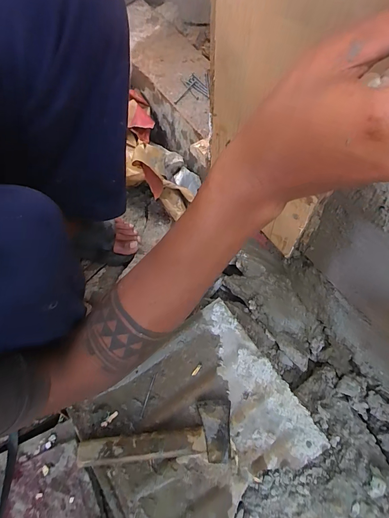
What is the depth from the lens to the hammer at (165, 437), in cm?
50.8
